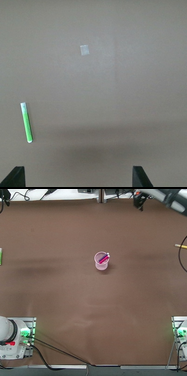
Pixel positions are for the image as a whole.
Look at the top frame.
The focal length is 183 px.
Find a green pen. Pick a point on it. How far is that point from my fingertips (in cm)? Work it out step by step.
Where the fingertips would meet: at (79, 170), depth ≈ 16.4 cm
Green pen: at (27, 122), depth ≈ 59.1 cm
Forward = object depth - fingertip depth = 59.1 - 16.4 = 42.7 cm
Right of the fingertips ≈ -19.7 cm
Down from the fingertips ≈ 0.8 cm
Distance = √(forward² + right² + down²) = √(42.7² + (-19.7)² + 0.8²) = 47.0 cm
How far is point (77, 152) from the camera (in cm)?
59.6
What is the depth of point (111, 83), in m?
0.57
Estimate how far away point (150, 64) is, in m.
0.56
